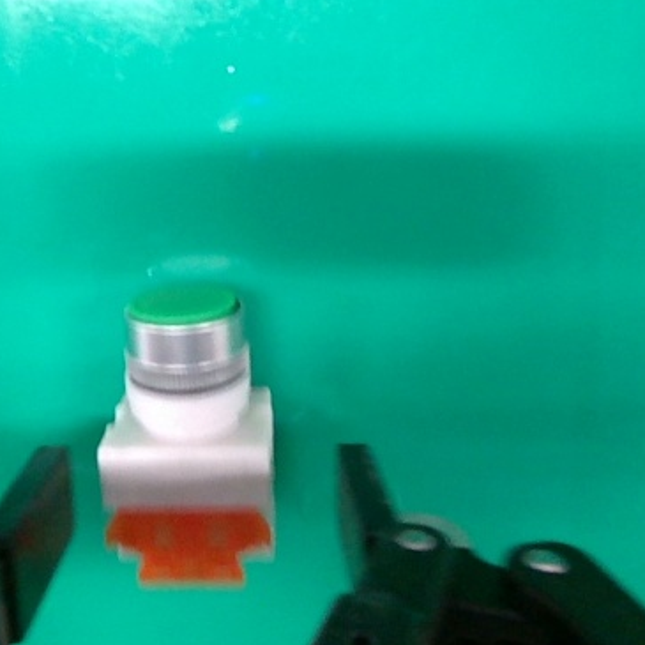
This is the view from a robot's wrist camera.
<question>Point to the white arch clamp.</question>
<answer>White arch clamp not visible.</answer>
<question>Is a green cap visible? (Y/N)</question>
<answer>Y.</answer>
